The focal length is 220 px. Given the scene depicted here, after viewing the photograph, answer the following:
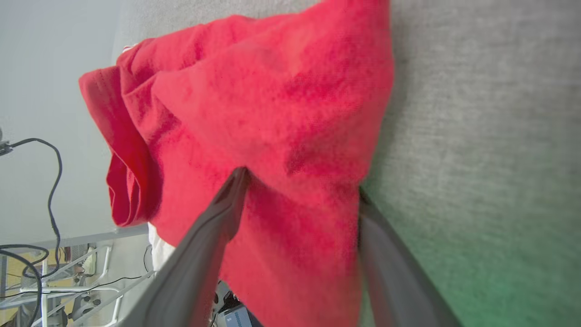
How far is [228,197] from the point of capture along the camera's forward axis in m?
0.088

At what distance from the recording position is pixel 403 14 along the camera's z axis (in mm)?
72

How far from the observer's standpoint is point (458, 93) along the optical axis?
6.4cm

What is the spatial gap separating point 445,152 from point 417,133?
0.010 meters

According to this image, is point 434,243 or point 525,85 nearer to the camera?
point 525,85

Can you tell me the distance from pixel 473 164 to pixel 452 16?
4.4 centimetres

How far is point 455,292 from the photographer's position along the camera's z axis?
0.227 ft

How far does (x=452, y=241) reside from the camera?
0.068 meters

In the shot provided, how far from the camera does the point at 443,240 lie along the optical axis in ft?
0.229

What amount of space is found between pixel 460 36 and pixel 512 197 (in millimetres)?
47

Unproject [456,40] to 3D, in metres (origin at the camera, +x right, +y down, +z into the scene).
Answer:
(0.049, -0.035, 0.062)

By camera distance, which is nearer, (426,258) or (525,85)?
(525,85)

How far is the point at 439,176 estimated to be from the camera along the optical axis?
6.9 centimetres

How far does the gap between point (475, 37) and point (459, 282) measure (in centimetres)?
7.4

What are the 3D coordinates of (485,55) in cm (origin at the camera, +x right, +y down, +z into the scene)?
(5.3, -2.8, 5.7)

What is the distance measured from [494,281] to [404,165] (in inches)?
1.67

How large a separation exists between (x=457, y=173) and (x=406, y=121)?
22 mm

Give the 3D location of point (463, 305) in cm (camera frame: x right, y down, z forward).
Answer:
(5.6, 4.6, 6.8)

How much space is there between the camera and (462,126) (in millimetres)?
64

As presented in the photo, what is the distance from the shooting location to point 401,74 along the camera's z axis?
74mm
